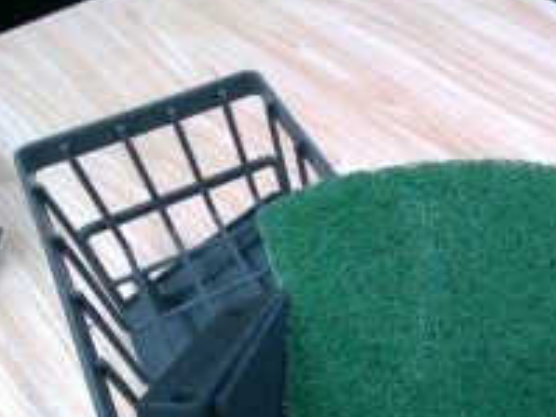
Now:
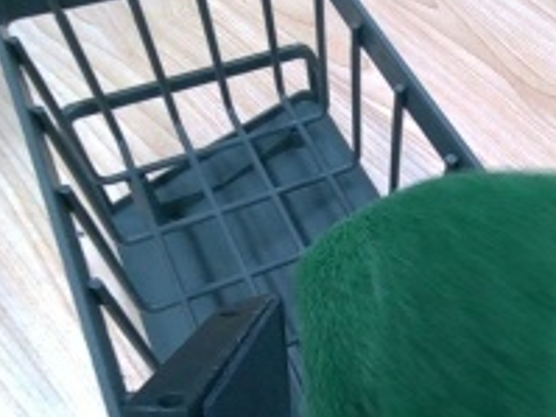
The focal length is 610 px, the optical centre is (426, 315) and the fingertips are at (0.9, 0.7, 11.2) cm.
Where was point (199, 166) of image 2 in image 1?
[191, 263]
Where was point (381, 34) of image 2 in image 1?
[314, 148]
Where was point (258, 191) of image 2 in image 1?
[239, 278]
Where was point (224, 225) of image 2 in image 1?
[212, 308]
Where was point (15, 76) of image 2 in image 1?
[40, 213]
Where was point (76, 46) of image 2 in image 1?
[88, 183]
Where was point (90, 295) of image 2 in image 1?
[97, 371]
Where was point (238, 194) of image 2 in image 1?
[225, 282]
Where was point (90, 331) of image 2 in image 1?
[97, 399]
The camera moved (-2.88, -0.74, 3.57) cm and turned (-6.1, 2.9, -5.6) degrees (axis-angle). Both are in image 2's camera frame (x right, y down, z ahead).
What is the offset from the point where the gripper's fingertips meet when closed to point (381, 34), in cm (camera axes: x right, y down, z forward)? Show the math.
In image 1: (314, 148)
Lens distortion: small
With the camera's turn undone = (314, 148) rotated by (6.1, -2.9, 5.6) degrees = (298, 61)
Parallax in x = 298 - 381 = -83 px
Pixels from centre = 298 - 426 = -128 px
Depth = (focal length · move right - pixels from centre · move ahead) / parallax = (610 · (-2.88) - (-128) · 3.57) / (-83) = (-1756.8 - (-456.96)) / (-83) = -1299.84 / (-83) = 15.7 cm
Right of the camera = (x - centre x) · depth / focal length = (381 - 426) · 15.7 / 610 = -1.2 cm
Down from the camera = (y - centre y) · depth / focal length = (34 - 315) · 15.7 / 610 = -7.2 cm
Offset = (right, down, depth) - fingertips = (-1.2, -7.2, 15.7) - (0.9, 0.7, 11.2) = (-2.1, -7.9, 4.5) cm
Between the fingers? no
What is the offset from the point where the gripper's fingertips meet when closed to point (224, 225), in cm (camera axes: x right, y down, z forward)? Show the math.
In image 1: (212, 308)
Lens distortion: small
With the camera's turn undone = (212, 308) rotated by (6.1, -2.9, 5.6) degrees = (180, 219)
Parallax in x = 180 - 224 = -44 px
Pixels from centre = 180 - 426 = -246 px
Depth = (focal length · move right - pixels from centre · move ahead) / parallax = (610 · (-2.88) - (-246) · 3.57) / (-44) = (-1756.8 - (-878.22)) / (-44) = -878.58 / (-44) = 20.0 cm
Right of the camera = (x - centre x) · depth / focal length = (224 - 426) · 20.0 / 610 = -6.6 cm
Down from the camera = (y - centre y) · depth / focal length = (225 - 315) · 20.0 / 610 = -3.0 cm
Offset = (right, down, depth) - fingertips = (-6.6, -3.0, 20.0) - (0.9, 0.7, 11.2) = (-7.5, -3.7, 8.8) cm
Between the fingers? no
